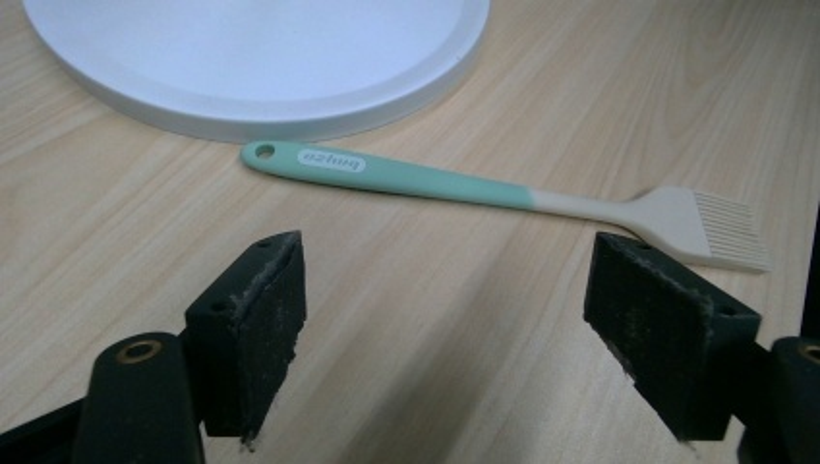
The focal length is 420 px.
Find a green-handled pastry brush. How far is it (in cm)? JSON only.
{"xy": [436, 182], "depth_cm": 15.6}
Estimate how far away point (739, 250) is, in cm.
16.2
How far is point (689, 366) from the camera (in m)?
0.070
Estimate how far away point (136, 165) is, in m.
0.151
